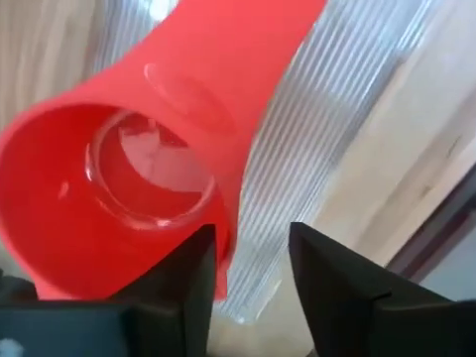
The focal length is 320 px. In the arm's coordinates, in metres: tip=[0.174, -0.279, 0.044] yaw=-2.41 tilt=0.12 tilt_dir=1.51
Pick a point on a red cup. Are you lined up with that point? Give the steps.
Red cup: at (116, 165)
Spot straight below the gripper: (252, 175)
Gap right in the picture ≈ -0.063 m
Gap up in the picture ≈ 0.009 m
Picture right, in the arm's axes = (cos(yaw), sin(yaw)) = (cos(-2.41), sin(-2.41)) = (-0.744, -0.668)
Picture up, in the arm's axes = (-sin(yaw), cos(yaw)) = (0.668, -0.744)
Move = gap right * picture right + gap up * picture up = -0.063 * (-0.744, -0.668) + 0.009 * (0.668, -0.744) = (0.053, 0.035) m
Target = tip + move = (0.174, -0.279) + (0.053, 0.035) = (0.227, -0.244) m
Length of the move = sqrt(0.053^2 + 0.035^2) = 0.064 m
Lined up (within 0.02 m)? 0.064 >= 0.02, so no
